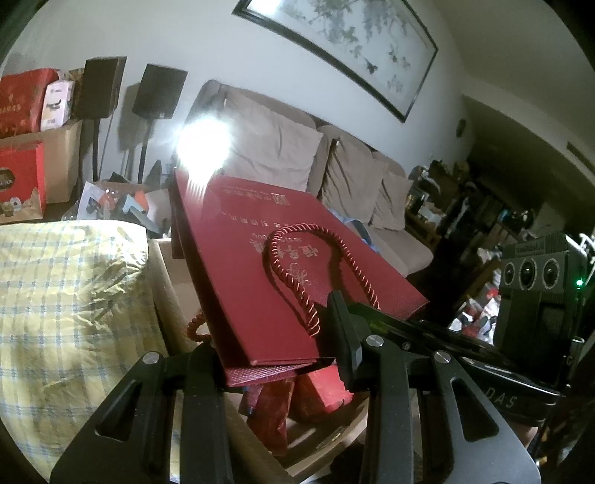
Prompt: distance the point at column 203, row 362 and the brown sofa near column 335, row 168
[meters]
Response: around 1.315 metres

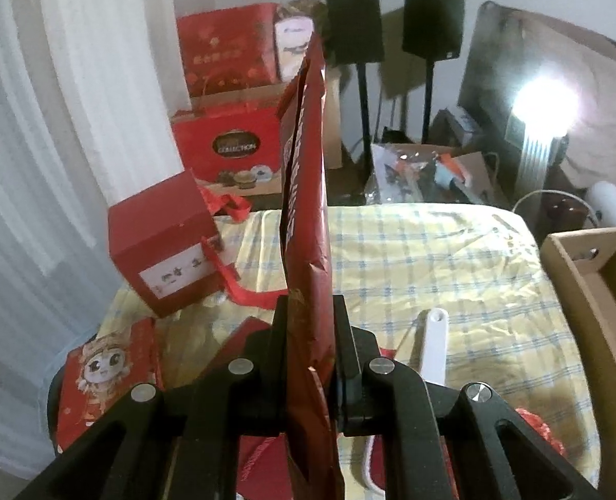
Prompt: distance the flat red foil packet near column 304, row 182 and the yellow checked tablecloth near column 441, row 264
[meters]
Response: around 0.338 metres

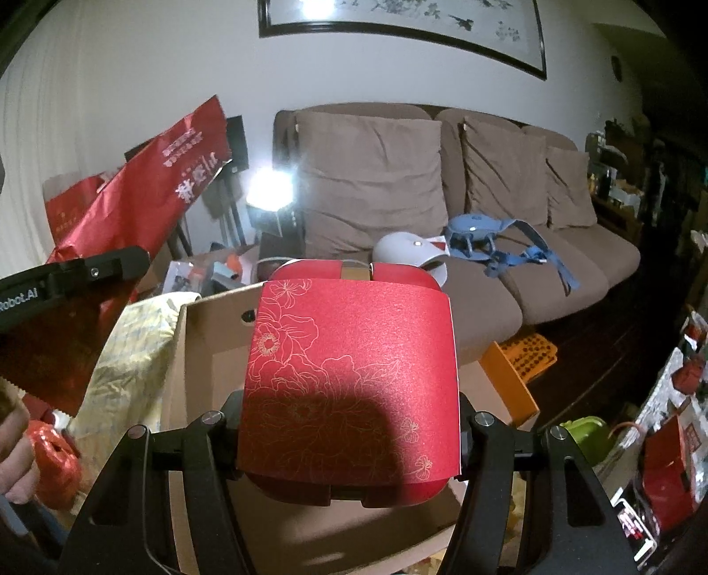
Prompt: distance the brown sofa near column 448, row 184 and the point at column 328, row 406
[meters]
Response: around 1.130 metres

